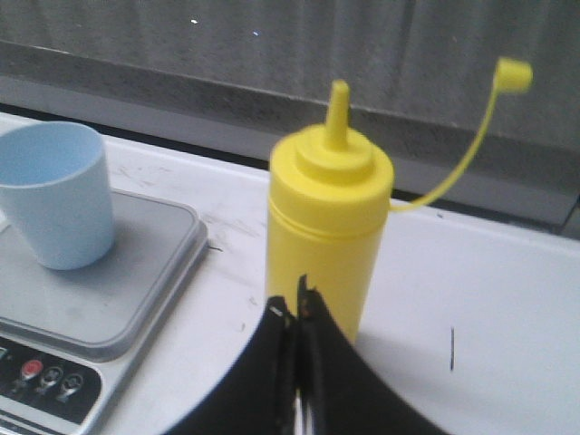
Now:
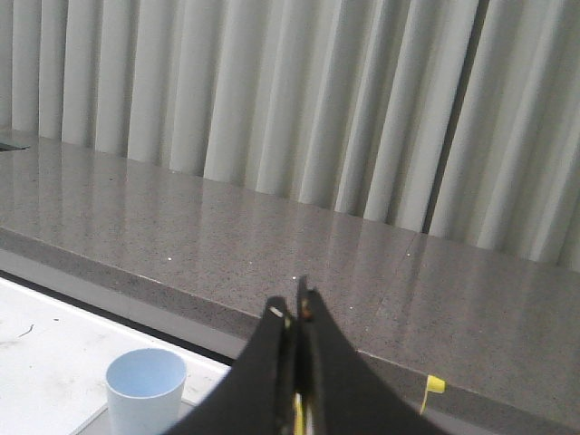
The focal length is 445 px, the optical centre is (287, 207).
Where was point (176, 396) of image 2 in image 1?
[93, 180]
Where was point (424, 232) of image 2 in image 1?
out of view
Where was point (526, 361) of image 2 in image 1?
[561, 93]
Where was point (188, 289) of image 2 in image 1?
[108, 57]
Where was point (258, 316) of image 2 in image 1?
[212, 80]
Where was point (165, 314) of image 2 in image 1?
[89, 99]
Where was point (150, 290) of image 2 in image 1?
[59, 67]
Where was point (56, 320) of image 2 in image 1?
out of view
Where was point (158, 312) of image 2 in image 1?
[79, 97]
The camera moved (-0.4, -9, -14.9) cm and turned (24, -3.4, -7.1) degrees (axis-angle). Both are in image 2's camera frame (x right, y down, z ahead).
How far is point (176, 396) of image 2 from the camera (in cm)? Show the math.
In image 1: (93, 180)
Lens distortion: small
Corrected for the turn = (93, 180) rotated by (-24, 3.4, 7.1) degrees = (108, 348)
Parallax in x = 108 − 176 = -68 px
Pixels from centre = 108 − 287 = -179 px
Depth = (focal length × move right − pixels from centre × move ahead) / parallax = (445 × (-0.4) − (-179) × (-14.9)) / (-68) = (-178 − 2667.1) / (-68) = -2845.1 / (-68) = 41.8 cm
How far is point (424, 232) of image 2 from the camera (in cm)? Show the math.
In image 1: out of view, so can't triangulate
Estimated depth ≈ 115.6 cm
